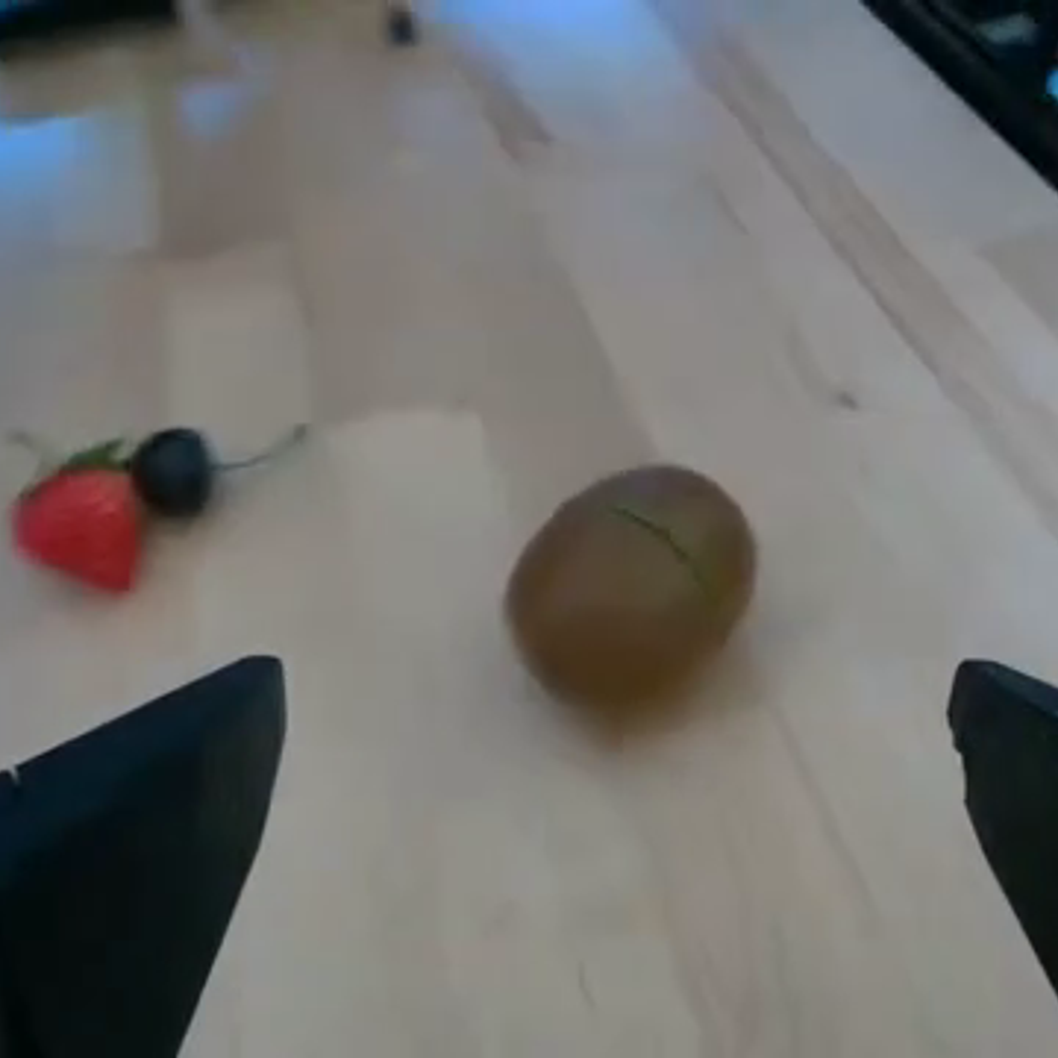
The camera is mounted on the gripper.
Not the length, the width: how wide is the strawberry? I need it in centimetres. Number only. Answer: 3.3
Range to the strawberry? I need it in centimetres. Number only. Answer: 25.9
